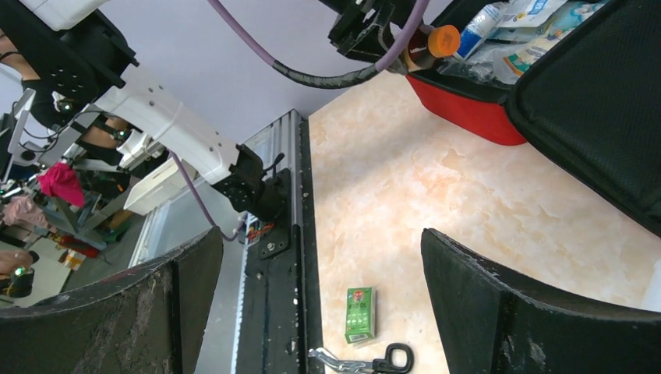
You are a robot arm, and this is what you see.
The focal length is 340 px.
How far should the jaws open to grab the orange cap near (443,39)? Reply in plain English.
I'd put it at 3.1 cm.
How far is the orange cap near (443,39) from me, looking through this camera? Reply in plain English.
Close to 32.9 cm.
